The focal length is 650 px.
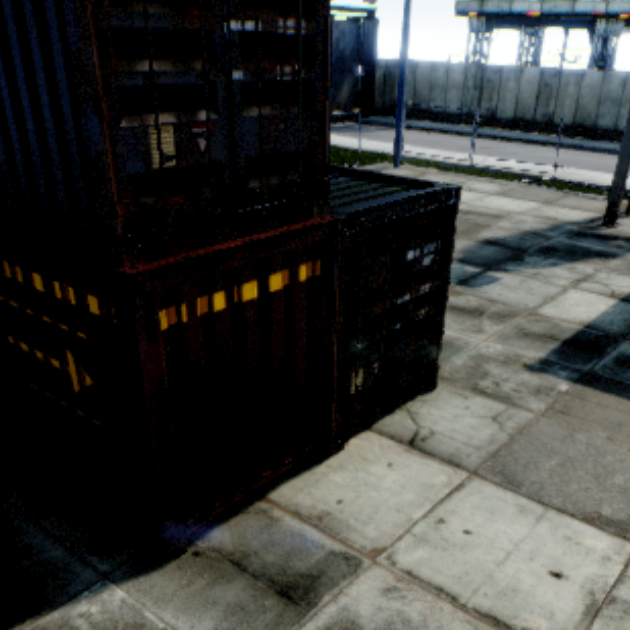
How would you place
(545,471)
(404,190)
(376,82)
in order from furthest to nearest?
1. (376,82)
2. (404,190)
3. (545,471)

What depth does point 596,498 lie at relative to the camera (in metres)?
7.43

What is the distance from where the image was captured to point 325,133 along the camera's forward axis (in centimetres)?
700

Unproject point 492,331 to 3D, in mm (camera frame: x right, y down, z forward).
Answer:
(3342, 375, 12253)

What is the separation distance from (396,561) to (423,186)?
5.14 meters

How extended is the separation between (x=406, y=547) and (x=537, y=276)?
1031cm

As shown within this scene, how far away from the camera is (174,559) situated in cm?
640

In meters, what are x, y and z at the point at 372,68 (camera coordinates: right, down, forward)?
(3.84, -15.56, 46.05)

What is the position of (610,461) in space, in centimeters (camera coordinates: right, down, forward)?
(387, 193, 817)

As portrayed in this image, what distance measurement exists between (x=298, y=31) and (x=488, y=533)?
5.32 meters

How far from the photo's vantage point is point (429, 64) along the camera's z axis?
4481cm

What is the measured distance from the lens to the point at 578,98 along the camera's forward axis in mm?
39191

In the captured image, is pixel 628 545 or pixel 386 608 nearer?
pixel 386 608

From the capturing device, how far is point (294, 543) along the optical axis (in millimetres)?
6656

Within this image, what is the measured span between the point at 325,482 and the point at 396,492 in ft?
2.87

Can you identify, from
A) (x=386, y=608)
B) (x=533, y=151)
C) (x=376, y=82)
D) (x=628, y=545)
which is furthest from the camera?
(x=376, y=82)

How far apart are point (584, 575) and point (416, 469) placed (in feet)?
7.84

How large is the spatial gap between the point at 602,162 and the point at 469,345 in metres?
25.3

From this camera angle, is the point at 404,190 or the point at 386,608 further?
the point at 404,190

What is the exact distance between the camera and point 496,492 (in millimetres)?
7534

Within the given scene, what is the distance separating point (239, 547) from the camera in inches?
260

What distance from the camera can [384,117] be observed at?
47.3 meters

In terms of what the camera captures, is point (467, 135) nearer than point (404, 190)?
No
